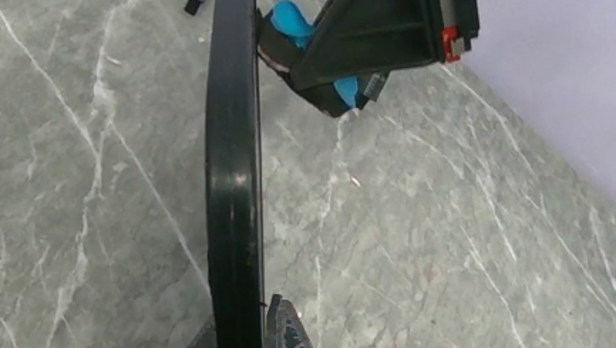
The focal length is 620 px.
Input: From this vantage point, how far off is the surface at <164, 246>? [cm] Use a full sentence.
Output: The distance from the camera to the surface at <164, 246> is 34.2 centimeters.
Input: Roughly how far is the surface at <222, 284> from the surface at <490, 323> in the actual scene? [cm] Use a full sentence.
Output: The vector from the surface at <222, 284> to the surface at <490, 323> has a length of 40.8 centimeters.
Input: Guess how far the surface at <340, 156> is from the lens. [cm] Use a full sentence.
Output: Relative to the camera, the surface at <340, 156> sits at a depth of 46.6 centimeters.
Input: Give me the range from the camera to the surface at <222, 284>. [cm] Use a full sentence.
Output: The camera sees the surface at <222, 284> at a depth of 7.4 centimeters.
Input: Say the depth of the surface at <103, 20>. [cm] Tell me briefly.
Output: The depth of the surface at <103, 20> is 42.1 centimeters.
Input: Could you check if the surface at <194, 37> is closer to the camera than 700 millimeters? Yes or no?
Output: yes
